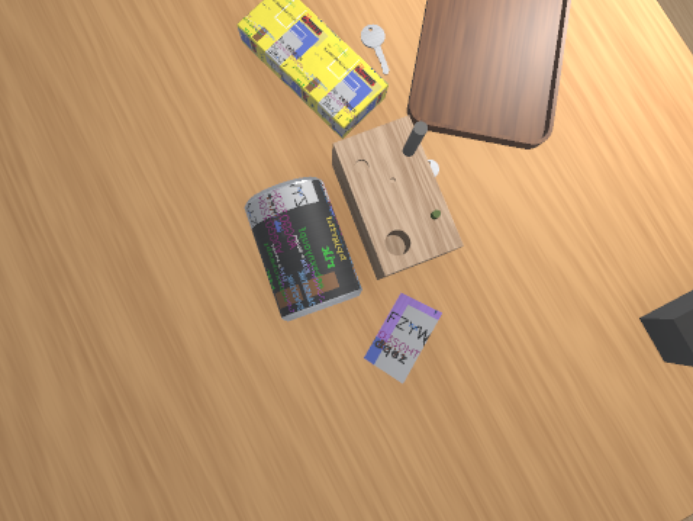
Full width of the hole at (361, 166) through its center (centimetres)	1.2
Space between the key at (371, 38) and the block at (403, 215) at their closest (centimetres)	6.7
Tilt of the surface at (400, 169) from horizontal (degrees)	0
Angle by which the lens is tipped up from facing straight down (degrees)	5
